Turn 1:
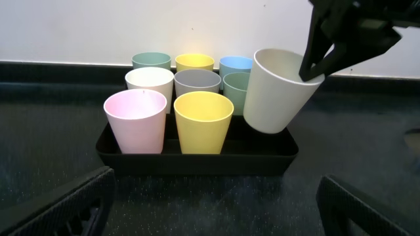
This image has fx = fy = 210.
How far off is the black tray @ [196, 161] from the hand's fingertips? 172 mm.
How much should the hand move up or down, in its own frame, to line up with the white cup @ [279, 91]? 3 mm up.
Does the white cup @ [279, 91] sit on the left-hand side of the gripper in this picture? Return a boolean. False
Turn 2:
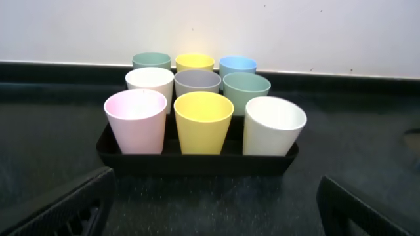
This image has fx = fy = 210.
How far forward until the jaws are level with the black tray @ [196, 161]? 143 mm.
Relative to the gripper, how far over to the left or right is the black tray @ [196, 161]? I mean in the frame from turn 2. 21 mm left.
